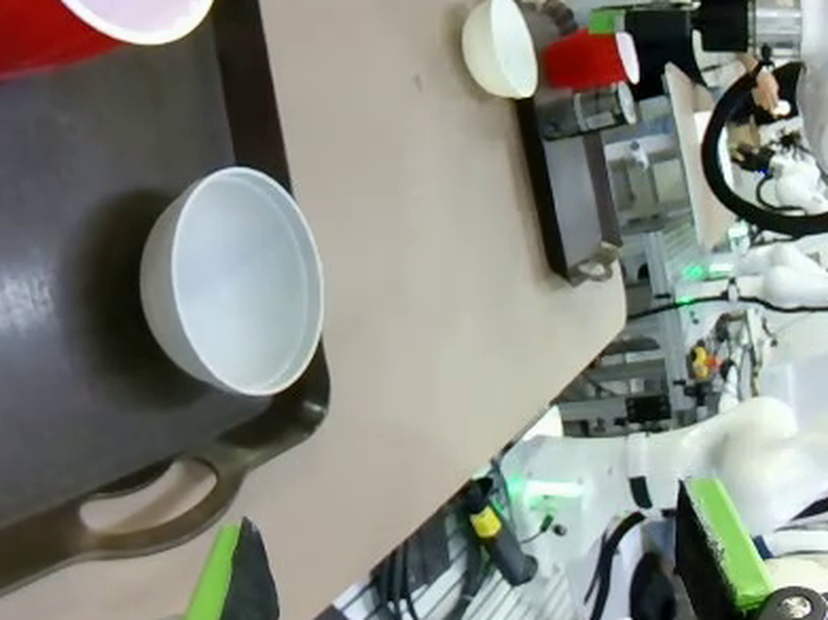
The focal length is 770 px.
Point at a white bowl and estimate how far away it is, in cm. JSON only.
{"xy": [231, 274], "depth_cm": 42.2}
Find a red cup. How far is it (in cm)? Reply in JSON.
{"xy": [585, 62], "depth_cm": 97.0}
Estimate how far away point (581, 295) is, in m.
1.090
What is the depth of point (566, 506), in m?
1.104
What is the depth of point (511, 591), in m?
1.041
